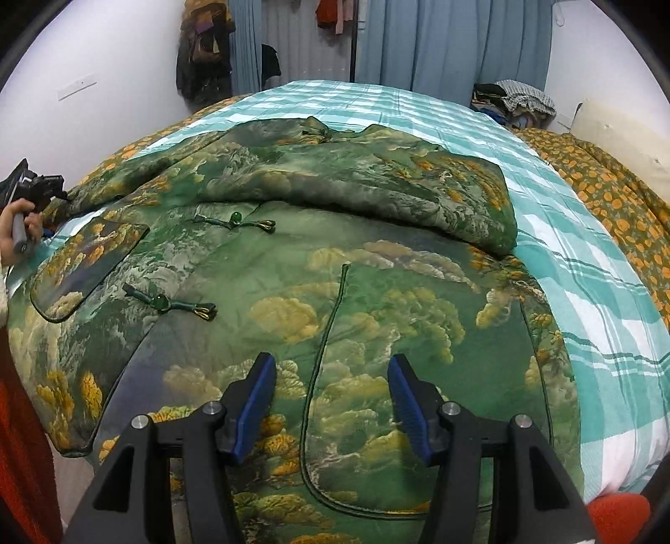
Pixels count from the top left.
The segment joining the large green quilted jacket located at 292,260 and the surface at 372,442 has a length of 4.8 in.
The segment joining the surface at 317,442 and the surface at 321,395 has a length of 0.9 in.
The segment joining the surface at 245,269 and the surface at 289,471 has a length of 4.8 in.
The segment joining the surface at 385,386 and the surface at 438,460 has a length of 2.2 in.
